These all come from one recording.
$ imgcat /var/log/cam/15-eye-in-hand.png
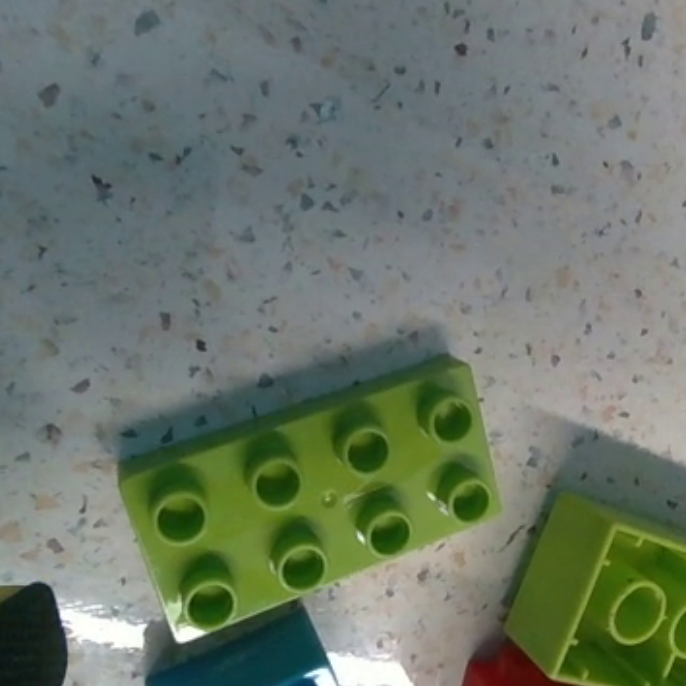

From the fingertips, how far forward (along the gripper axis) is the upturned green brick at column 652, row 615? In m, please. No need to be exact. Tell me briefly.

Approx. 0.04 metres.

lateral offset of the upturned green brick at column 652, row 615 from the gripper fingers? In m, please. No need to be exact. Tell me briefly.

Should be 0.05 metres to the right.

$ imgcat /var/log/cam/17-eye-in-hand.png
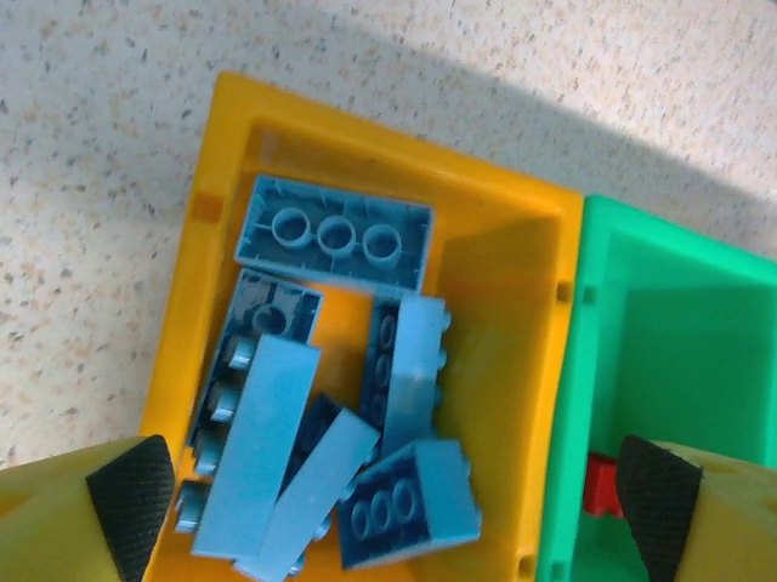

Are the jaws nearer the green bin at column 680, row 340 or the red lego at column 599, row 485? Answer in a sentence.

My pick is the red lego.

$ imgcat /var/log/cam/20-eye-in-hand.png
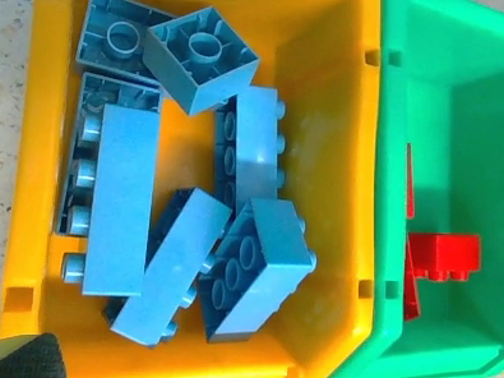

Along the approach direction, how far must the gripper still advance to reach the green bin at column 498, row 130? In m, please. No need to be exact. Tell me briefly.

Looks like 0.19 metres.

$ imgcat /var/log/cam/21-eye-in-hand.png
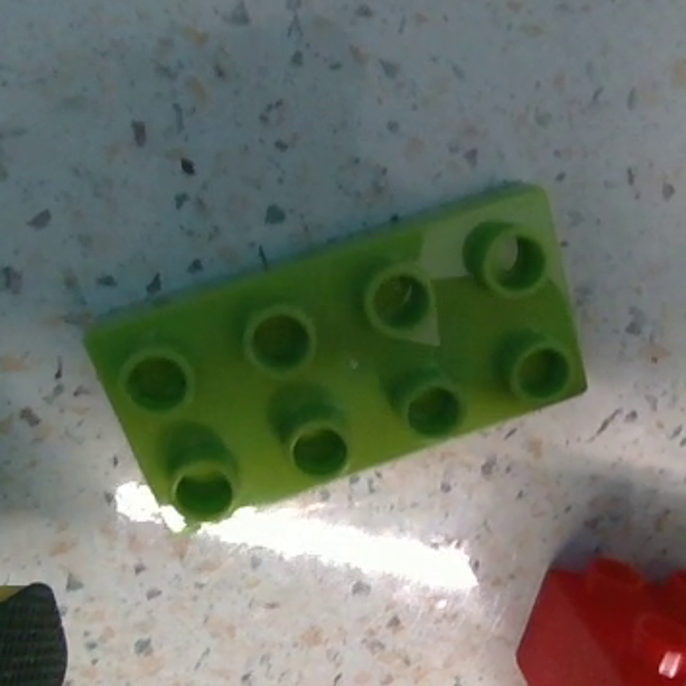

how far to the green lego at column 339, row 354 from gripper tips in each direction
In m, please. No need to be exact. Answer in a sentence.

Go 0.01 metres to the left, 0.03 metres up and 0.02 metres forward.

